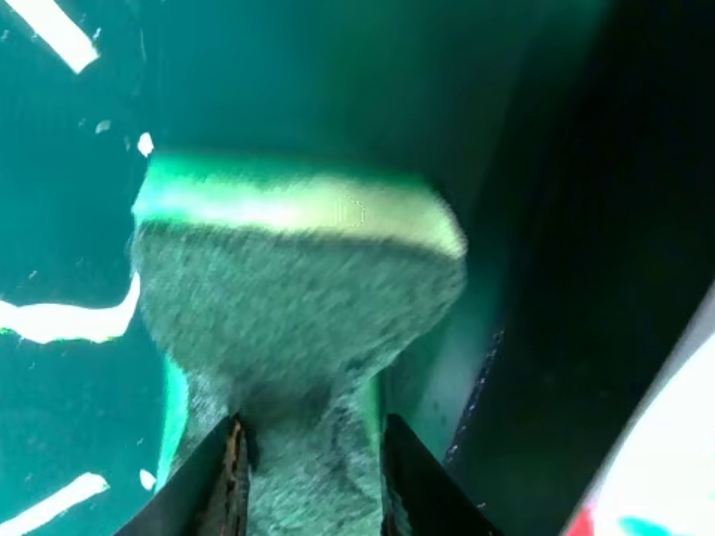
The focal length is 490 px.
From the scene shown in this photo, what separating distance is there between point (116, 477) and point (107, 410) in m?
0.03

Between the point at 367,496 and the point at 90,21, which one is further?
the point at 367,496

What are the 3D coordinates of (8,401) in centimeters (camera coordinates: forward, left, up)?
(10.7, 8.3, -3.2)

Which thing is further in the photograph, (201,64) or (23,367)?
(23,367)

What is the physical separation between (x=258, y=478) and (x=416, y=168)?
0.07 metres

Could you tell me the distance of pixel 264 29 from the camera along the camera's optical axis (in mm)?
83

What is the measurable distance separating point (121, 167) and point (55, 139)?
0.01m

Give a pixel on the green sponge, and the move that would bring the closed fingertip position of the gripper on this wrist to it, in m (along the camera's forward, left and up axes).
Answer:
[301,304], offset (-0.018, 0.000, 0.028)

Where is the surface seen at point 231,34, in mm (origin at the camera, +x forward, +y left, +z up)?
(82, 22, 40)

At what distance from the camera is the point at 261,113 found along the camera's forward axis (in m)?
0.09

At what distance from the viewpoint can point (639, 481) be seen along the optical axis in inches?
6.76

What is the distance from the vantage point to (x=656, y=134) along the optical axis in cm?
8.7

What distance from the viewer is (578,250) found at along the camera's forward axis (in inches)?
4.02

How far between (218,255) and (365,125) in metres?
0.04

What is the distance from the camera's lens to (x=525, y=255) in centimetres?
11.7

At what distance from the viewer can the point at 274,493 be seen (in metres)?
0.10

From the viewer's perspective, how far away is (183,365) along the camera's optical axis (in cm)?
8.2
